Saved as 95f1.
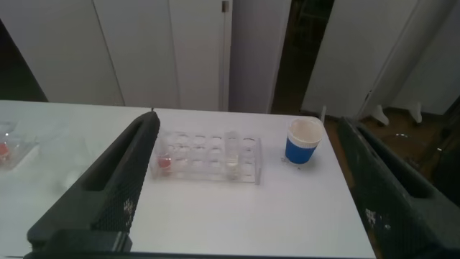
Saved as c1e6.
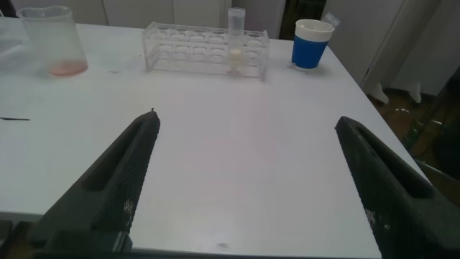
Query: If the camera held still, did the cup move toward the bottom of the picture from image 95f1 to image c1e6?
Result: No
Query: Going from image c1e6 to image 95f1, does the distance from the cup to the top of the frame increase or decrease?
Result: Increase
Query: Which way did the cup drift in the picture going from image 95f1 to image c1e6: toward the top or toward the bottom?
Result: Toward the top
